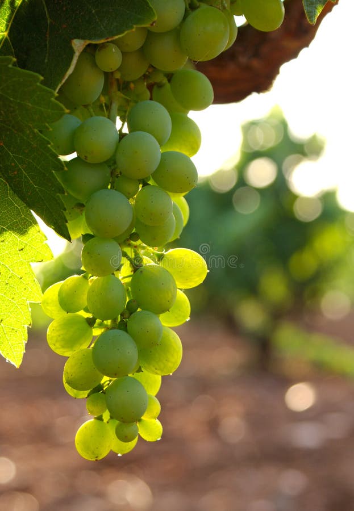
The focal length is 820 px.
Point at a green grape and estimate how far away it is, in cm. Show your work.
Position in the image: (204, 33)
Opposite edges: (193, 59), (215, 7)
Size in the image = √((215 - 193)² + (59 - 7)²) = 56 px
Real size ≈ 1.7 cm
Depth = focal length · real size / size in the image = 820 · 1.7 / 56 = 24.9 cm
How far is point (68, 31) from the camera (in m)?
0.238
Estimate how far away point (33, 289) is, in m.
0.266
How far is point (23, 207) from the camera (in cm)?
25.7
